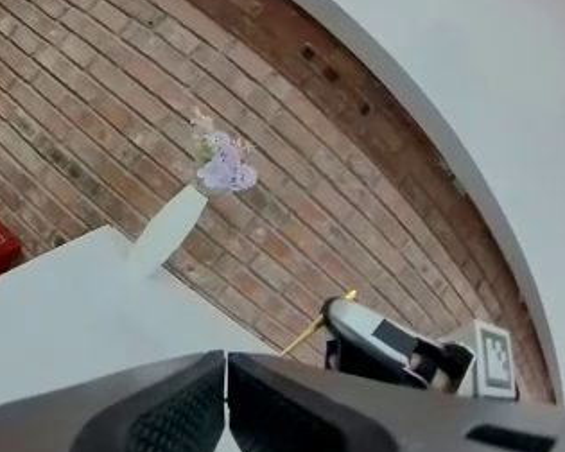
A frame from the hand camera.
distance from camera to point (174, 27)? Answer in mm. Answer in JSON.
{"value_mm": 533}
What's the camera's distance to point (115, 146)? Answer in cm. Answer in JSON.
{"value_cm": 55.5}
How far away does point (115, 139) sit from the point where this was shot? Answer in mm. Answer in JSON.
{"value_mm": 552}
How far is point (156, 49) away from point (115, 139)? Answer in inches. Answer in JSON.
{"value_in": 9.7}
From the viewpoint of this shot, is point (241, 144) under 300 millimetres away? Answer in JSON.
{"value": false}
